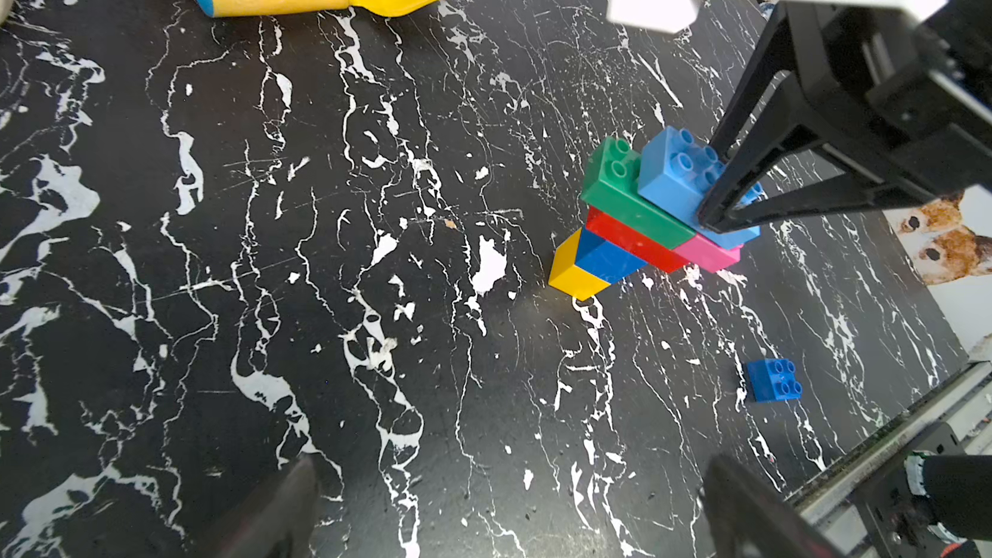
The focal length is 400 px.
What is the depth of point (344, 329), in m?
0.23
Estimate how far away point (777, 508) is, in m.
0.07
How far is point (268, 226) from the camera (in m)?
0.24
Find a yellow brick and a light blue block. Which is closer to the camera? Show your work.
Yellow brick: at (572, 278), depth ≈ 29.3 cm
Light blue block: at (679, 171), depth ≈ 19.3 cm
Depths: 19.3 < 29.3
Closer to the camera: light blue block
